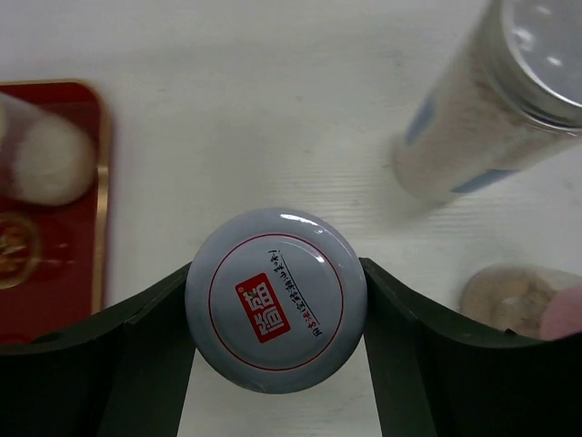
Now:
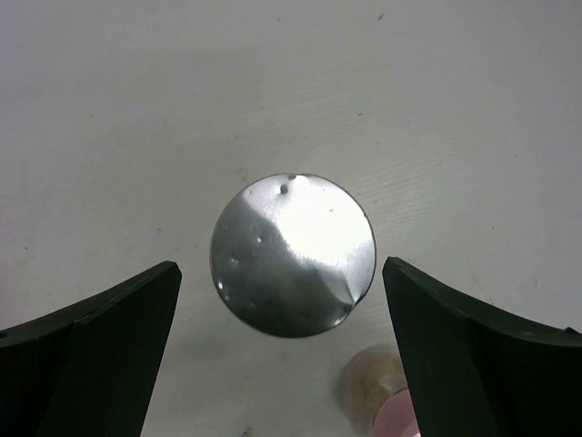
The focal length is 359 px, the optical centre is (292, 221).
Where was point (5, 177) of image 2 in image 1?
[163, 19]
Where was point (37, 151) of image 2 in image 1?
[198, 0]
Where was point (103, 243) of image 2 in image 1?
[246, 101]
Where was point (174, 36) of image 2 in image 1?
out of view
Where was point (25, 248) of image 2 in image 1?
[170, 91]
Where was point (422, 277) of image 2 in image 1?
on the gripper
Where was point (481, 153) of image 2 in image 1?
out of view
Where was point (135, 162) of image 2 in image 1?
[293, 27]
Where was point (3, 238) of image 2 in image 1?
[150, 78]
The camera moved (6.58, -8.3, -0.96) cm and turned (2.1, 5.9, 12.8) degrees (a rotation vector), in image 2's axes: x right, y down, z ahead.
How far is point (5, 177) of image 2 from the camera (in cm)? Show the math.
Match in image 1: (163, 19)
Lens distortion: small
Corrected for the turn = (163, 19) rotated by (-2.1, -5.9, -12.8) degrees = (80, 65)
Shift in y = 65 − 177 = -112 px
Pixels from centre = 65 − 221 = -156 px
Depth = (focal length × move down − pixels from centre × move ahead) ÷ shift = (359 × (-8.3) − (-156) × (-0.96)) ÷ (-112) = (-2979.7 − 149.76) ÷ (-112) = -3129.46 ÷ (-112) = 27.9 cm
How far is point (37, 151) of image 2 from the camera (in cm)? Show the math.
Match in image 1: (198, 0)
Lens distortion: small
Corrected for the turn = (198, 0) rotated by (-2.1, -5.9, -12.8) degrees = (113, 40)
Shift in y = 40 − 151 = -111 px
Pixels from centre = 40 − 221 = -181 px
Depth = (focal length × move down − pixels from centre × move ahead) ÷ shift = (359 × (-8.3) − (-181) × (-0.96)) ÷ (-111) = (-2979.7 − 173.76) ÷ (-111) = -3153.46 ÷ (-111) = 28.4 cm
